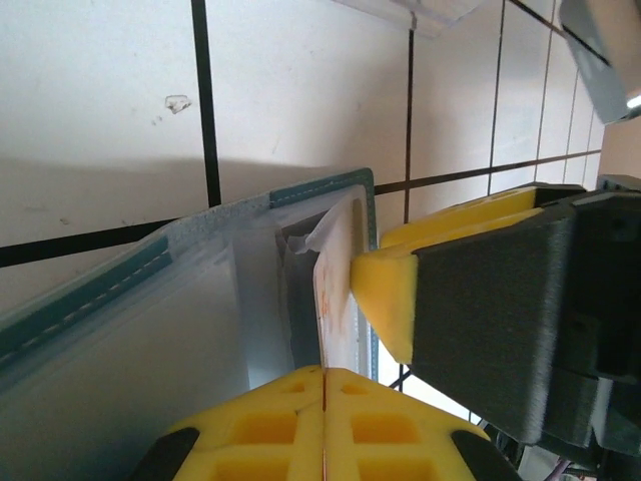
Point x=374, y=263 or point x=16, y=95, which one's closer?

Closer: point x=16, y=95

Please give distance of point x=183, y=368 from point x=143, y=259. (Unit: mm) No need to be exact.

Around 30 mm, point to point.

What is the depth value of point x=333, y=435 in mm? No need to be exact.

Roughly 62 mm.

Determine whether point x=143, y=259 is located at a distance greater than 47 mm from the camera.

Yes

